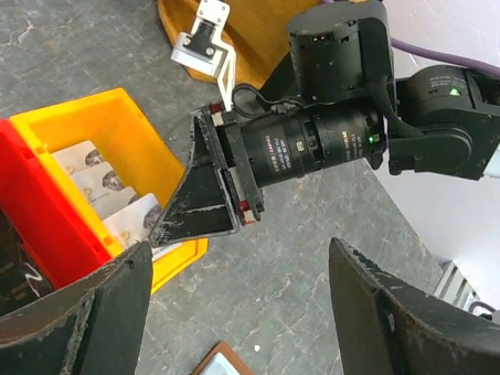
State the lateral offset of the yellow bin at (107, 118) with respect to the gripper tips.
13.3 cm to the left
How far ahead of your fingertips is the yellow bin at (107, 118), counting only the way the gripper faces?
about 25.4 cm
